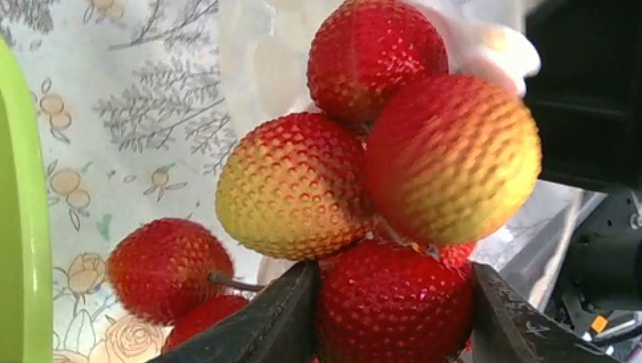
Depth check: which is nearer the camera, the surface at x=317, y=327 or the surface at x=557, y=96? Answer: surface at x=317, y=327
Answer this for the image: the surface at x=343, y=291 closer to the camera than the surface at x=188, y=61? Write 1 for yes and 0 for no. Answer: 1
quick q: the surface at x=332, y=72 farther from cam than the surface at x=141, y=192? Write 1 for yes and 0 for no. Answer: 0
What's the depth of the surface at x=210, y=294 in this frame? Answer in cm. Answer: 16.8
